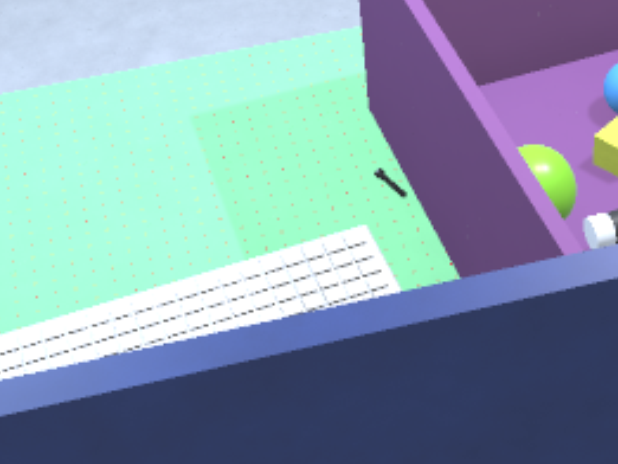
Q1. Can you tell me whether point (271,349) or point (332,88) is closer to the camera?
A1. In this photo, of point (271,349) and point (332,88), the one closer to the camera is point (271,349).

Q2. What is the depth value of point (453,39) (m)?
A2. The camera is separated from point (453,39) by 1.41 meters.

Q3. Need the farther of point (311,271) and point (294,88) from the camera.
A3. Of point (311,271) and point (294,88), the one with the larger depth is point (294,88).

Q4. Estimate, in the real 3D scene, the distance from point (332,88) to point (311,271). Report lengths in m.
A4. In the real scene, point (332,88) and point (311,271) are separated by 0.27 meters, point to point.

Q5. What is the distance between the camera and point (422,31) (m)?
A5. The distance between the lens and point (422,31) is 1.17 meters.

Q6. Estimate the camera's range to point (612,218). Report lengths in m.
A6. Point (612,218) has a depth from the camera of 1.24 meters.

